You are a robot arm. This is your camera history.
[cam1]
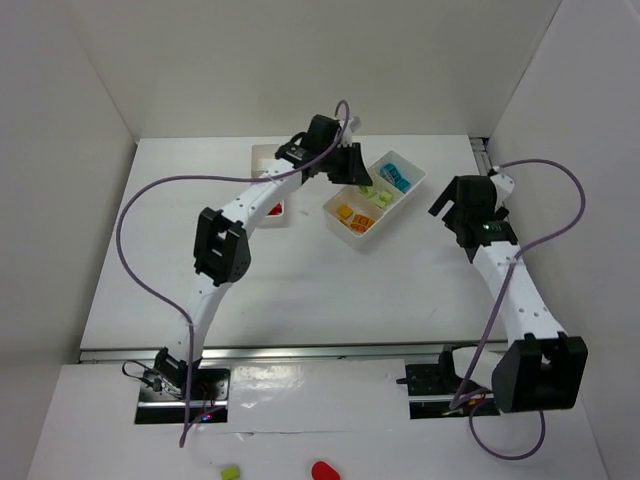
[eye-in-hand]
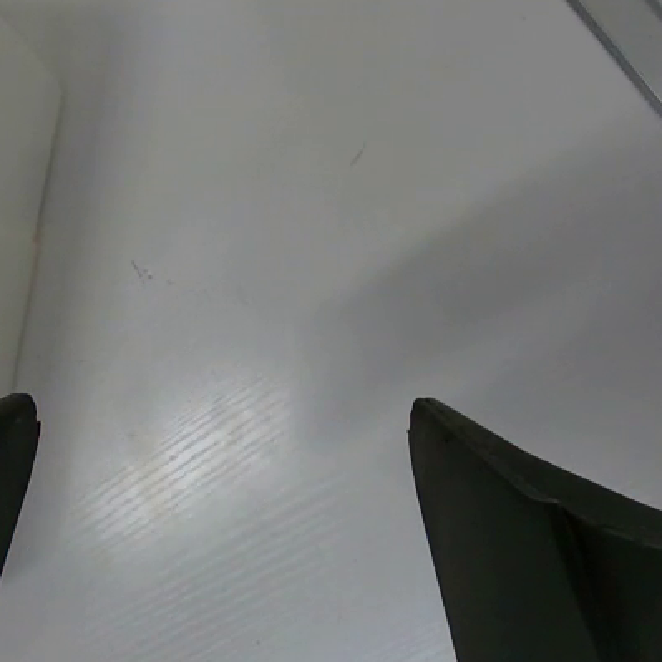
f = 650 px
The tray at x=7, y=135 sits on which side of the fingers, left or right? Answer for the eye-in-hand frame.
left
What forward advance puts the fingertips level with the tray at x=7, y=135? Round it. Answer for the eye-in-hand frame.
around 18 cm
